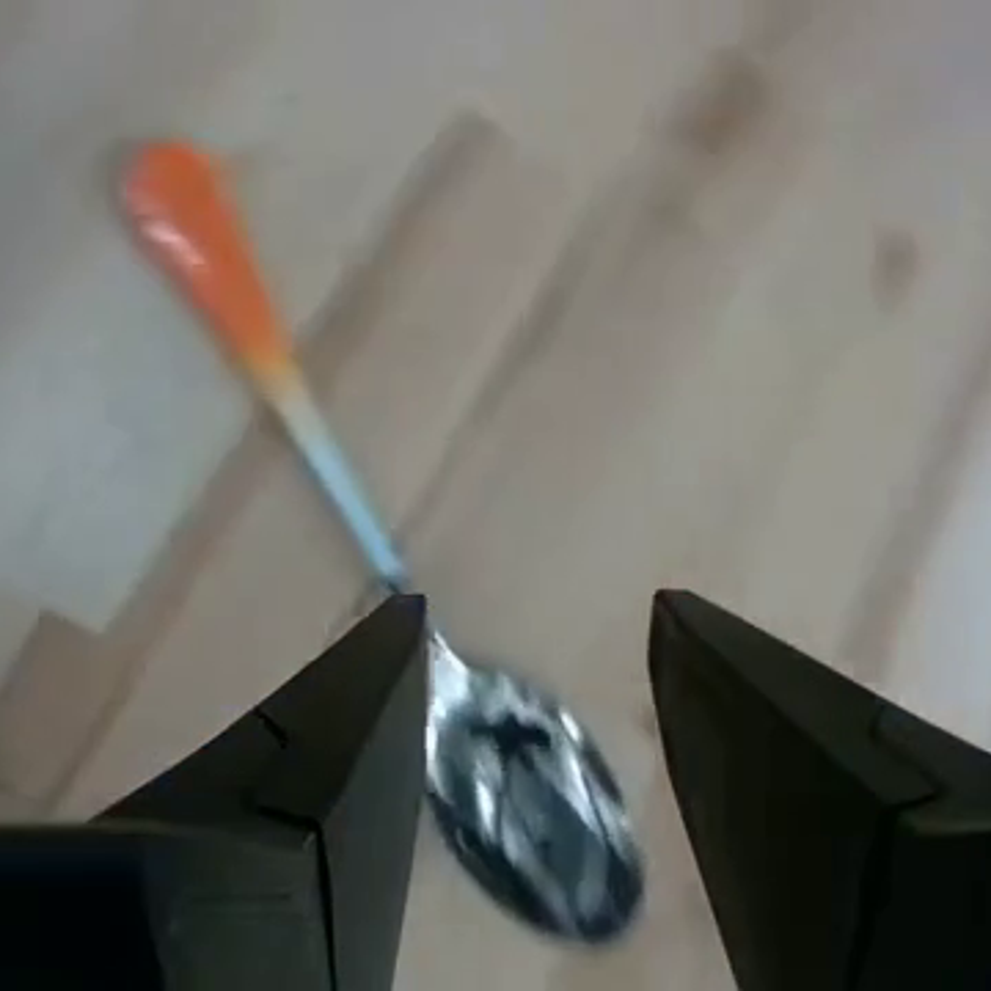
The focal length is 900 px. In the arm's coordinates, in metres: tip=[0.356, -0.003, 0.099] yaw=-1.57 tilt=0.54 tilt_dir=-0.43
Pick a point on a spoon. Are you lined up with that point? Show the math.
Spoon: pixel (518, 780)
Spot straight below the gripper: (407, 626)
Error right in the picture ≈ 0.029 m
Error up in the picture ≈ -0.038 m
Picture right, in the arm's axes = (cos(yaw), sin(yaw)) = (cos(-1.57), sin(-1.57)) = (0.001, -1.000)
Picture up, in the arm's axes = (-sin(yaw), cos(yaw)) = (1.000, 0.001)
Move = error right · picture right + error up · picture up = 0.029 · (0.001, -1.000) + (-0.038) · (1.000, 0.001) = (-0.038, -0.029) m
New position = tip + move = (0.356, -0.003) + (-0.038, -0.029) = (0.318, -0.032) m
Distance to move = √((-0.038)² + (-0.029)²) = 0.048 m
Lined up (within 0.02 m)? 0.048 ≥ 0.02, so no
